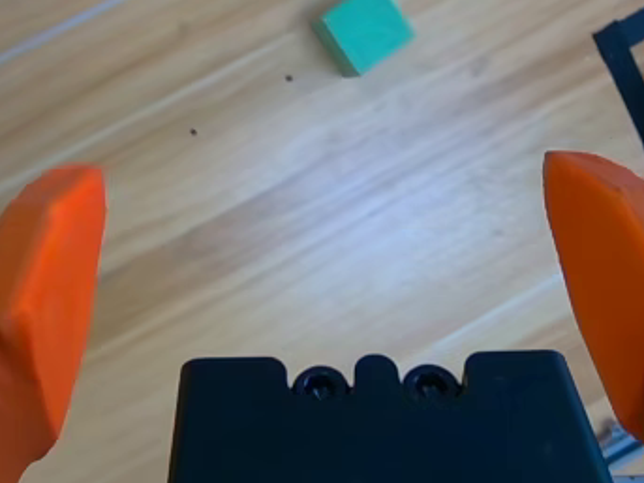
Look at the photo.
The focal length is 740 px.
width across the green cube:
1.8 in.
